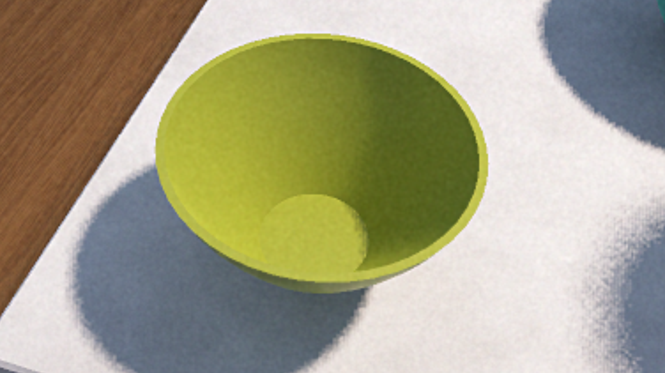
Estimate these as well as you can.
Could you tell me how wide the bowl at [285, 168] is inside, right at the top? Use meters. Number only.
0.110
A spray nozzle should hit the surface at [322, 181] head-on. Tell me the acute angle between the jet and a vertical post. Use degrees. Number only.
57
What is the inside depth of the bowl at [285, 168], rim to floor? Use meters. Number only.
0.060
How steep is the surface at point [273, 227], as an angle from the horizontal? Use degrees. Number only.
1
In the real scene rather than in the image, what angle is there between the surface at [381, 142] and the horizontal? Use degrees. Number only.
60
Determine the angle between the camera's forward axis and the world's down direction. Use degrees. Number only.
39
